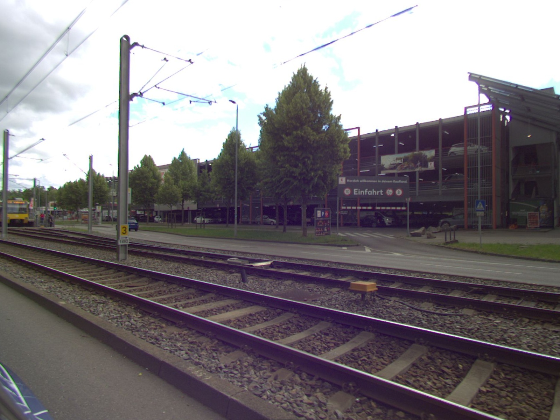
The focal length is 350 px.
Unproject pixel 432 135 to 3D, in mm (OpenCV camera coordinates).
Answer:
(17807, -8368, 40218)

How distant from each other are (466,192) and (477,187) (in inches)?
49.8

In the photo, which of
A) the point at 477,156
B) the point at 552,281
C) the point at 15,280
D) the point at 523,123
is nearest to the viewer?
the point at 15,280

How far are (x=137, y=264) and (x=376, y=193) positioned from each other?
66.1 feet

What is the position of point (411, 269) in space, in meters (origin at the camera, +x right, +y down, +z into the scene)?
(3.83, 1.69, 10.06)

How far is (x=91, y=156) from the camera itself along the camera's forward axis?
115 feet

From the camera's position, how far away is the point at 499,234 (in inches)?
1051

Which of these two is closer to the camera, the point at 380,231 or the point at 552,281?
the point at 552,281

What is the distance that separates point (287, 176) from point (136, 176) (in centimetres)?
3982

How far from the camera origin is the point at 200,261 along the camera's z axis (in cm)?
1081

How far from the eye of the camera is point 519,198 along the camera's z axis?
38.7 m

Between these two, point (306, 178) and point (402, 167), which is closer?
point (306, 178)

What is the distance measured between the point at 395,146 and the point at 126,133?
39.5 m

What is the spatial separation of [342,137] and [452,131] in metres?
19.7

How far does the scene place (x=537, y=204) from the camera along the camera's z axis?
113 ft

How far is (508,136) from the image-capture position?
1425 inches

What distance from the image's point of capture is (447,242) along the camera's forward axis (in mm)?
20439

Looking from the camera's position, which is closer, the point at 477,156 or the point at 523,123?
the point at 477,156

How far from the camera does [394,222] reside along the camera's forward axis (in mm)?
43467

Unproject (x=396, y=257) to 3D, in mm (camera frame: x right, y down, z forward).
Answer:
(4919, 1964, 14633)

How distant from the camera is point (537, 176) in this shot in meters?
34.7

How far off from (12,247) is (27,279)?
39.0 ft

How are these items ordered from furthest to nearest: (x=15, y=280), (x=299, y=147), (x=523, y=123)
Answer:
(x=523, y=123), (x=299, y=147), (x=15, y=280)
